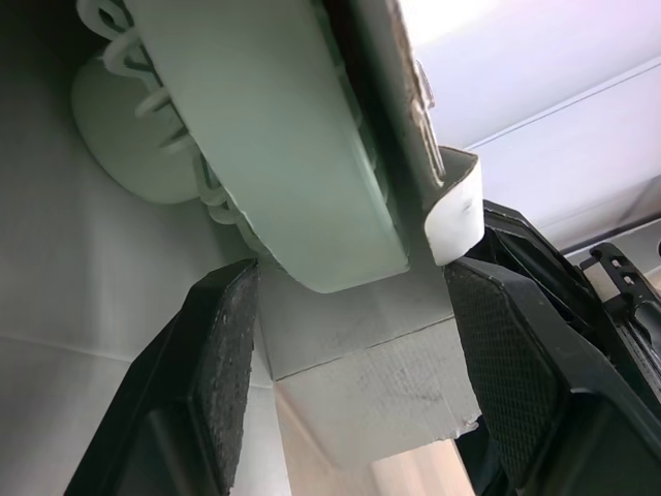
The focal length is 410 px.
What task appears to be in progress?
Handling a pale green object with a gripper
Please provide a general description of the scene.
Two black, textured gripper fingers extend into view around a pale green object with a smooth face and loop-like shapes along its edge. Grey, cardboard-like panels with creases and worn edges surround the object. Bright white surfaces are visible at the upper right, and a light brown surface appears at the bottom.
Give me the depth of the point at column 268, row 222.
About 7.4 centimeters
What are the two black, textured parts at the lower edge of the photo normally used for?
Gripping and holding objects
